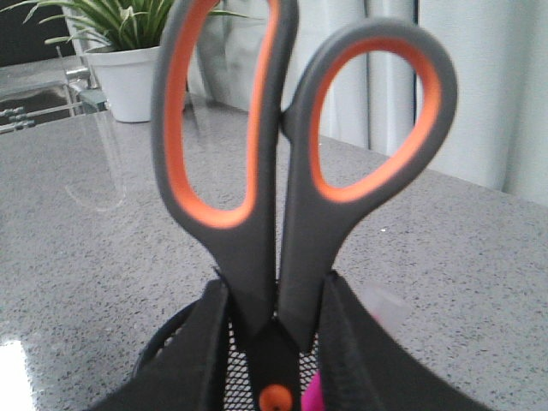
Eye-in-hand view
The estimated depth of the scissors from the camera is 11.7 cm.
